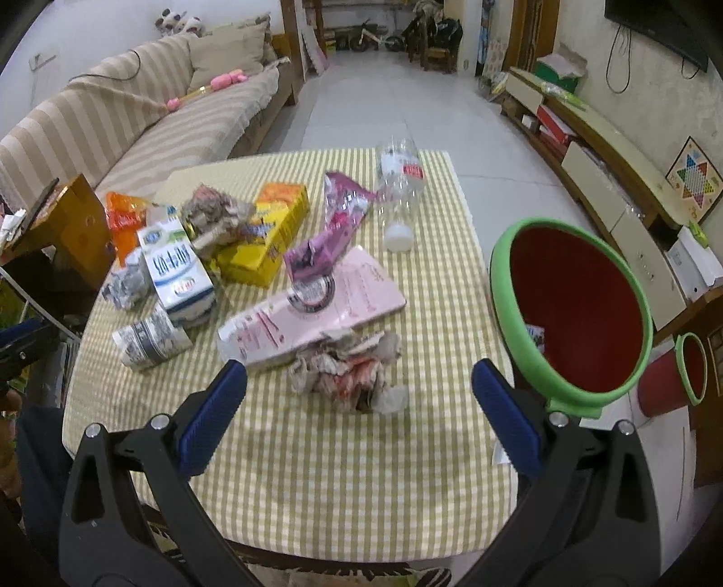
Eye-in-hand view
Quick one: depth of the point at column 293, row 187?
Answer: 32.0 centimetres
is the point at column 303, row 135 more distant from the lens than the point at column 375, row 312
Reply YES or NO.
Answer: YES
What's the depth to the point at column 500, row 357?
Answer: 23.0 centimetres
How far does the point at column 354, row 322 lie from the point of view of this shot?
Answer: 23.0 centimetres
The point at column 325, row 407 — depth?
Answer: 21.6 centimetres
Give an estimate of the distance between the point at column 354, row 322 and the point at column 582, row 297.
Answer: 36.3 centimetres
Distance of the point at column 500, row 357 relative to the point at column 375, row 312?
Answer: 12.6 centimetres
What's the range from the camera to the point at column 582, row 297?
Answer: 32.8 centimetres
